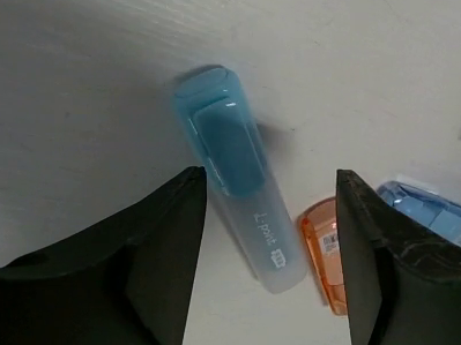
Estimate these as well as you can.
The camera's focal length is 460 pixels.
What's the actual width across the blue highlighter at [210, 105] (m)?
0.022 m
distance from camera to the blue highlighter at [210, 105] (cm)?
14.4 cm
